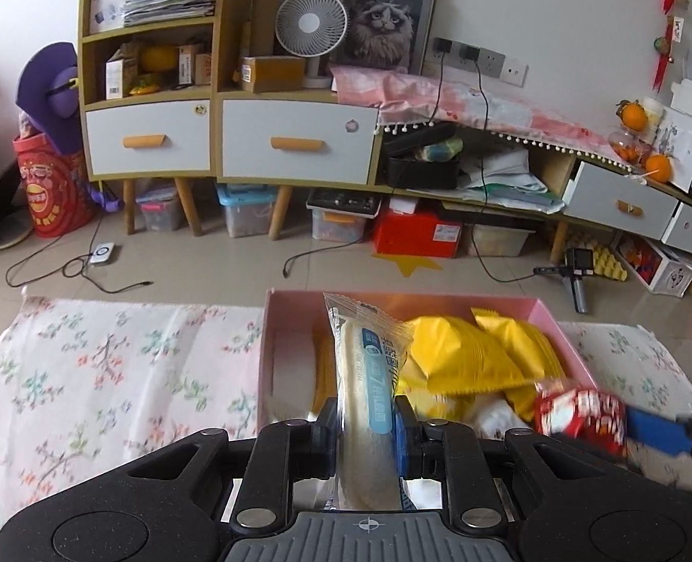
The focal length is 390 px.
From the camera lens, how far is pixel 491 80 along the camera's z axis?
1024mm

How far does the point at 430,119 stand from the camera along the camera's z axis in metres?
0.84

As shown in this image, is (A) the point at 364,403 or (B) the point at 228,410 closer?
(A) the point at 364,403

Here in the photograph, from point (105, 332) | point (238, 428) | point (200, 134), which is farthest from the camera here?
point (200, 134)

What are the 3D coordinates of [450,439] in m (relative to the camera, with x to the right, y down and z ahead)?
(0.026, 0.039, 0.087)

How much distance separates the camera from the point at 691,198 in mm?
904

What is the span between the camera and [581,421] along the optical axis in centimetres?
14.5

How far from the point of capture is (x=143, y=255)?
37.49 inches

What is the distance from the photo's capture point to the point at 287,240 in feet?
3.49

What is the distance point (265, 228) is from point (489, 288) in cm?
63.6

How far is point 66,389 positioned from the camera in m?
0.25

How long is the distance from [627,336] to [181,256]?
38.93 inches

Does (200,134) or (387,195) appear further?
(387,195)

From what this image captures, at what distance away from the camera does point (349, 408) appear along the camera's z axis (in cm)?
12.7

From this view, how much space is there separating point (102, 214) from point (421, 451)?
4.270ft

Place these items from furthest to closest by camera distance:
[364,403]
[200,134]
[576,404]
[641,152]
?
[641,152], [200,134], [576,404], [364,403]

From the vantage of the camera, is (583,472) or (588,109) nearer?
(583,472)

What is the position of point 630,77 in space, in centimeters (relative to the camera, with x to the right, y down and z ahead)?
(97.9, -75.5, 93.6)

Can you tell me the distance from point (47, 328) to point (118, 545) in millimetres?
358

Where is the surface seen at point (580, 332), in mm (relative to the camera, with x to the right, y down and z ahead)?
(264, 54, 373)

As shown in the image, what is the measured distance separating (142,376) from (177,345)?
0.141 ft

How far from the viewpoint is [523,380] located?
0.23m

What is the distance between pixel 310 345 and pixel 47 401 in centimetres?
23.5
